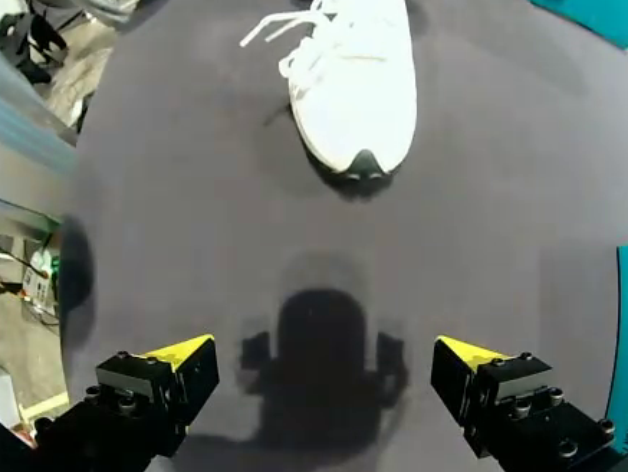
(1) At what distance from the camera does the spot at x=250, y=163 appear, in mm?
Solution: About 254 millimetres from the camera.
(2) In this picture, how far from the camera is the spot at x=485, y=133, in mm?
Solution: 249 millimetres from the camera.
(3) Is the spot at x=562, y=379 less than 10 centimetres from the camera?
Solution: No.
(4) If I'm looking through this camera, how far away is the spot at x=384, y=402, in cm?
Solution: Approximately 21.6 centimetres.
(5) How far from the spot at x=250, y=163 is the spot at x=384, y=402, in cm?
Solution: My estimate is 23.1 centimetres.
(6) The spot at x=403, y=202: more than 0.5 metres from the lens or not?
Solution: No.
